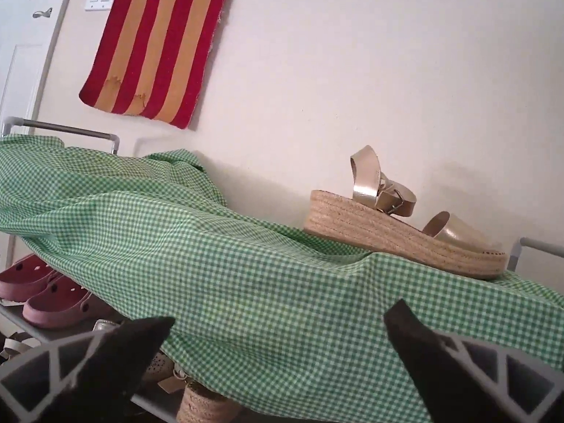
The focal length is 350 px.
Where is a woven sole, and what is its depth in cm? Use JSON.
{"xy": [341, 219], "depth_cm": 41.9}
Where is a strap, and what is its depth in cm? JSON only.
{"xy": [374, 189], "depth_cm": 40.0}
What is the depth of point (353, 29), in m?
0.658
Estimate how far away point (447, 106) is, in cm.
60.2
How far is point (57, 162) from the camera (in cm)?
50.0
